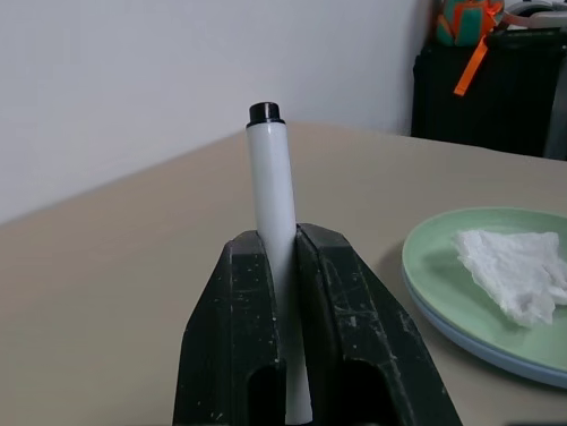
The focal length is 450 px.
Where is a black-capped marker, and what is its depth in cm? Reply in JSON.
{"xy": [272, 231], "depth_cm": 8.9}
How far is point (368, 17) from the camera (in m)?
0.911
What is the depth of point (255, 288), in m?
0.071
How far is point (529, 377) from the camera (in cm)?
24.3
